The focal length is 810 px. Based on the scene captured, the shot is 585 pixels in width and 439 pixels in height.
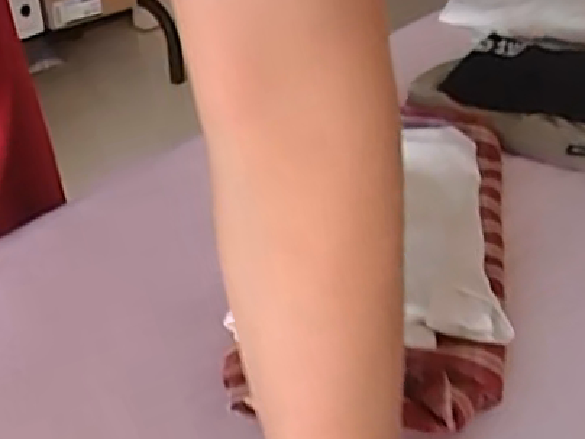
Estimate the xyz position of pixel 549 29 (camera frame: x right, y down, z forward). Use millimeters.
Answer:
(283, -202, 922)

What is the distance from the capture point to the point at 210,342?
1.632 ft

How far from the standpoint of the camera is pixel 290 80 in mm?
278

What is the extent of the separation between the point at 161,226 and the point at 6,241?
0.12 meters

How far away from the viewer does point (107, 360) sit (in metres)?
0.49

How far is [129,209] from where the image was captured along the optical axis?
0.60 metres

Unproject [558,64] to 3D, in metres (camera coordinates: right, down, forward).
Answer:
(0.278, -0.156, 0.871)

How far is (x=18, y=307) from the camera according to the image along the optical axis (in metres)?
0.54

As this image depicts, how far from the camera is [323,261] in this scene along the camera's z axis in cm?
29.6

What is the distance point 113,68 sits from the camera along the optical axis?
82.77 inches

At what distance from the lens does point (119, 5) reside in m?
1.77

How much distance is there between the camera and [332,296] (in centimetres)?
30.0

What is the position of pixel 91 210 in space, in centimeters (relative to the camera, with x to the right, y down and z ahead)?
(-14.9, -0.3, 61.3)
